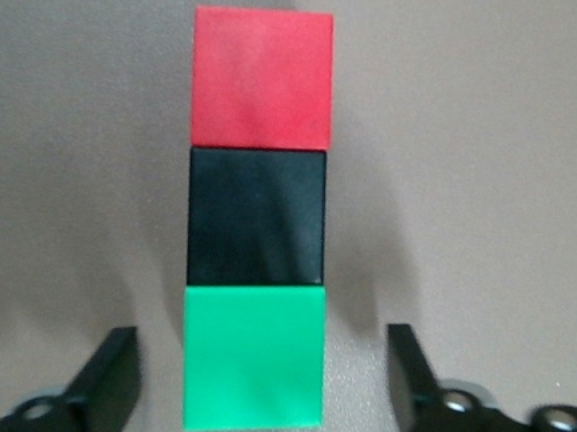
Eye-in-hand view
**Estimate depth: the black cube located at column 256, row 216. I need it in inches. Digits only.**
4.8

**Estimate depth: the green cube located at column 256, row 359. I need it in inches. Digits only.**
4.7

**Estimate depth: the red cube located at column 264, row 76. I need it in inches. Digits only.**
4.9

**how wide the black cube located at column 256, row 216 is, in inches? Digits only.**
1.3

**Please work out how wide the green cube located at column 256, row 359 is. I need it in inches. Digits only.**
1.3

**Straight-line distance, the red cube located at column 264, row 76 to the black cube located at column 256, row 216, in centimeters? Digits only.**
3.3

